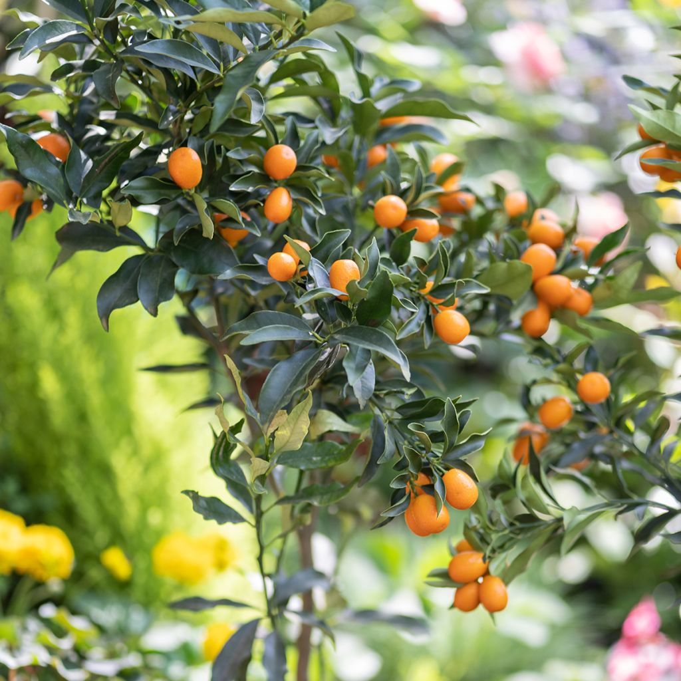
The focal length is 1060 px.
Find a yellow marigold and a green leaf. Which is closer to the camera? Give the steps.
Yellow marigold: pixel (183, 558), depth ≈ 118.0 cm
Green leaf: pixel (424, 110), depth ≈ 80.7 cm
Depths: 80.7 < 118.0
Closer to the camera: green leaf
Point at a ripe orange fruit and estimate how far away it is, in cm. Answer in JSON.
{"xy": [459, 489], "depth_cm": 68.3}
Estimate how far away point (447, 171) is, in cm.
85.3
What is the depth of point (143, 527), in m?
1.45
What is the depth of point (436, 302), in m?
0.74
